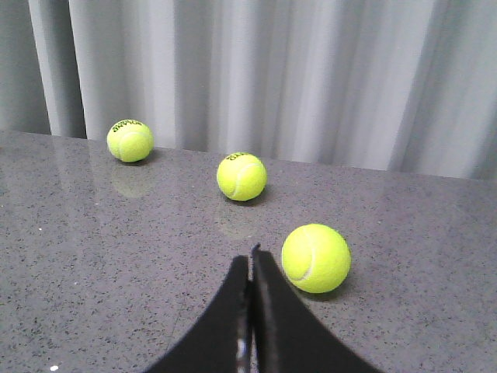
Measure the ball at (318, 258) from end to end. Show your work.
Real span ≈ 6.6 cm
Opposite edges: (282, 258), (351, 258)
Span in the image = 351 - 282 = 69 px
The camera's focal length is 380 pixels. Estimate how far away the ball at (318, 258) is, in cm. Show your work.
Depth = focal length * real span / span in the image = 380 * 6.6 / 69 = 36.3 cm
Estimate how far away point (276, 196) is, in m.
0.549
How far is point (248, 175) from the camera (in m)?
0.497
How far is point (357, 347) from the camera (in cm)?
33.0
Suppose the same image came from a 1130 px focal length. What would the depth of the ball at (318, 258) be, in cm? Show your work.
Depth = focal length * real span / span in the image = 1130 * 6.6 / 69 = 108.1 cm
